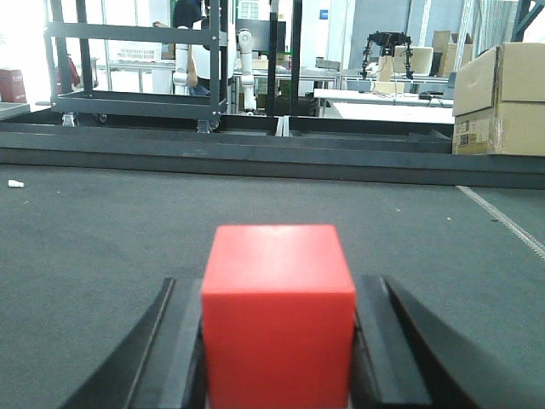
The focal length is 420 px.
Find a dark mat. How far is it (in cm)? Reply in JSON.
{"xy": [102, 239], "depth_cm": 69.7}
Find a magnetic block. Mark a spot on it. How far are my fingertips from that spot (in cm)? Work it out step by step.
Where the fingertips would meet: pixel (272, 295), depth ~ 12.0 cm
Magnetic block: pixel (278, 314), depth ~ 8.8 cm
Ahead = object depth - fingertip depth = 8.8 - 12.0 = -3.2 cm
Right of the fingertips ~ 0.1 cm
Down from the fingertips ~ -0.4 cm
Total distance = sqrt(ahead**2 + right**2 + down**2) = sqrt((-3.2)**2 + 0.1**2 + (-0.4)**2) = 3.2 cm
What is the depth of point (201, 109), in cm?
164.9
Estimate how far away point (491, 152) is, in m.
0.99
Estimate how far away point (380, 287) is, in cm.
10.4
